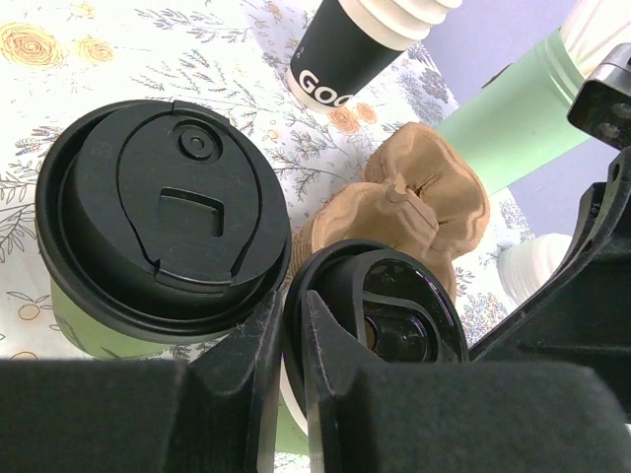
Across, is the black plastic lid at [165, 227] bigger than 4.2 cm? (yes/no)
Yes
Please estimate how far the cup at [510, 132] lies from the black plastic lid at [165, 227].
39.5 cm
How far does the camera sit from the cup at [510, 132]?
41.6 cm
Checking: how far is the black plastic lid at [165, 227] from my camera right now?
12.7 cm
